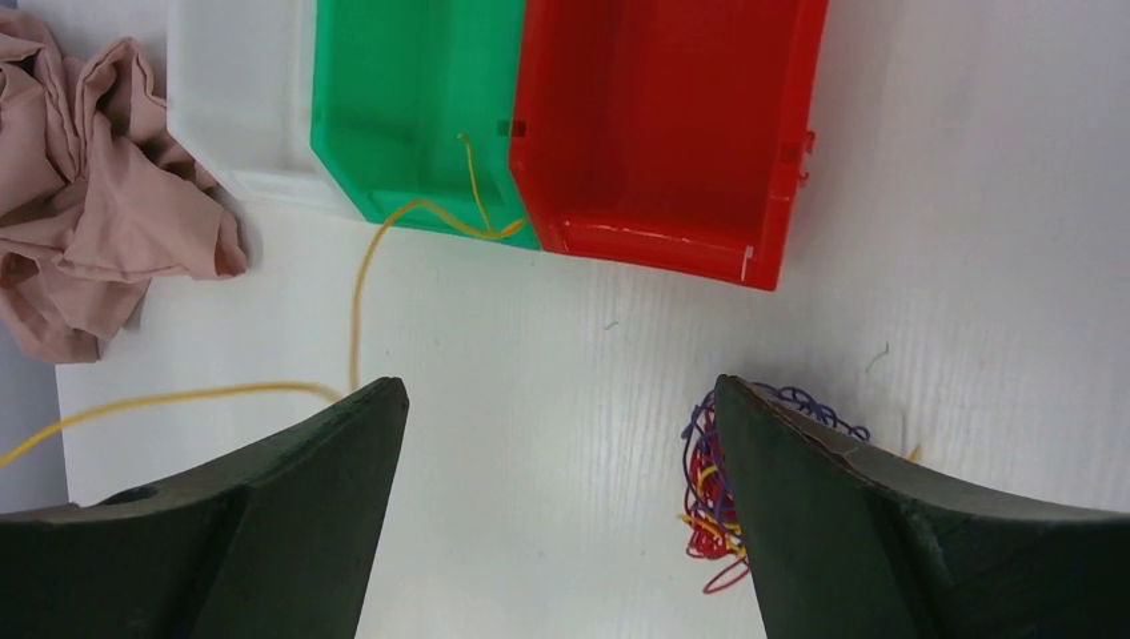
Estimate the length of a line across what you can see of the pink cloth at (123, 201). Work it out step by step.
True size ≈ 23.4 cm
Edges: (123, 39), (123, 324)
Apparent size = 324 - 39 = 285 px
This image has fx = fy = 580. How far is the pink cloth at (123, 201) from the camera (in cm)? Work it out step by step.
Depth = focal length × true size / apparent size = 580 × 23.4 / 285 = 47.6 cm
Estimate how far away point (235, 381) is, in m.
0.47
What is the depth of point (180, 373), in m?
0.50
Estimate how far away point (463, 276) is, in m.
0.37
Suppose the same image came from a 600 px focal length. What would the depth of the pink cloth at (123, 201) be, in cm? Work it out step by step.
Depth = focal length × true size / apparent size = 600 × 23.4 / 285 = 49.3 cm
